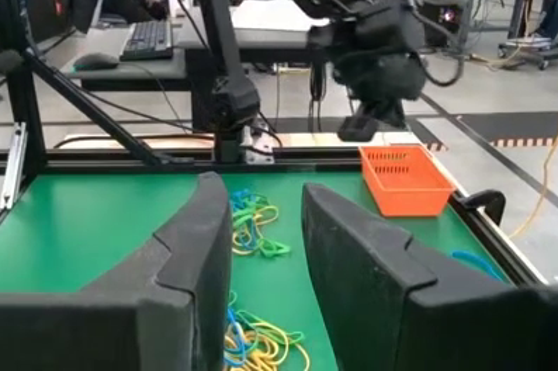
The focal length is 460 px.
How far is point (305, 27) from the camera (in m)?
1.298
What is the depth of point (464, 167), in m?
2.481
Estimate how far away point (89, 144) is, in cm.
92.4
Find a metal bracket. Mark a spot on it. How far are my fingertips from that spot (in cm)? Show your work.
Where the fingertips would meet: pixel (271, 198), depth ≈ 10.9 cm
Metal bracket: pixel (20, 134), depth ≈ 78.7 cm
Ahead = object depth - fingertip depth = 78.7 - 10.9 = 67.8 cm
Right of the fingertips ≈ -36.6 cm
Down from the fingertips ≈ 0.5 cm
Straight-line distance = sqrt(ahead^2 + right^2 + down^2) = sqrt(67.8^2 + (-36.6)^2 + 0.5^2) = 77.0 cm
